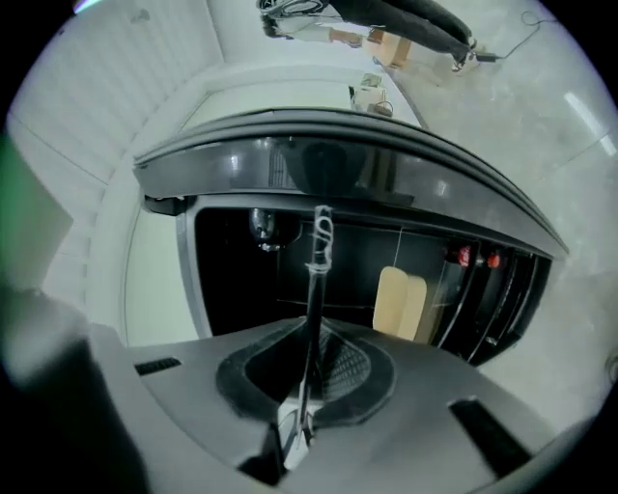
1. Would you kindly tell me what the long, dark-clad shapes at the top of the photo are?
A person's legs.
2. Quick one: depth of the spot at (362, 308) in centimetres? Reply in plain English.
About 50.6 cm.
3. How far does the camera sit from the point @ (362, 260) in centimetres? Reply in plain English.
I'd estimate 47.9 cm.
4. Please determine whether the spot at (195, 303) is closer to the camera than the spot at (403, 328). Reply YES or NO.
YES
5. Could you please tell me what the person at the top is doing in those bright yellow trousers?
The trousers are dark, not yellow.
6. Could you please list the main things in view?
There is a gripper, an open dark compartment holding a tan flat object and some items with red parts, a glossy dark curved panel, and a person's legs on a pale floor.
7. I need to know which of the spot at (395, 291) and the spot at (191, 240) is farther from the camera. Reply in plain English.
It's the spot at (395, 291).
